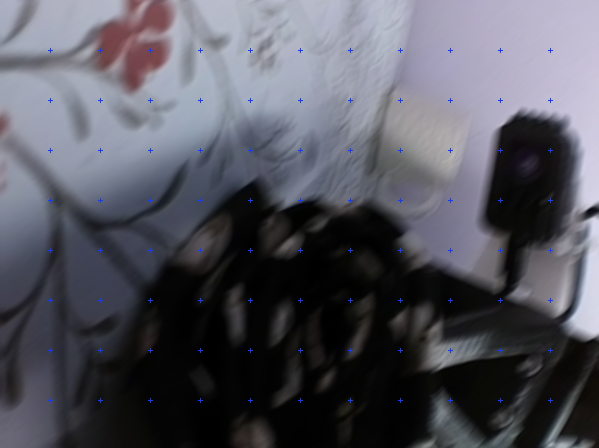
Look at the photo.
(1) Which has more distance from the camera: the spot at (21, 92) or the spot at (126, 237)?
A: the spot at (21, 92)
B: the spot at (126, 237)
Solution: B
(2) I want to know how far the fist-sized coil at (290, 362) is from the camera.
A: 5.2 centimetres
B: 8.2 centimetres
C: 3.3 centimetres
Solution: B
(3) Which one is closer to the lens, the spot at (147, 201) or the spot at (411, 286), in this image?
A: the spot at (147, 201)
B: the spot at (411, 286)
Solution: A
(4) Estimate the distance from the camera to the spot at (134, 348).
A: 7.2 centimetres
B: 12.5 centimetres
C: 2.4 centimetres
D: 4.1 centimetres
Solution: A
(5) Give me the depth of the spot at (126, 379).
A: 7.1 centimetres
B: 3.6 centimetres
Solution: A
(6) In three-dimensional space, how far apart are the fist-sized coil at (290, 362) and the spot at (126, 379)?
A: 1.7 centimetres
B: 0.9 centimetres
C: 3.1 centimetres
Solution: C
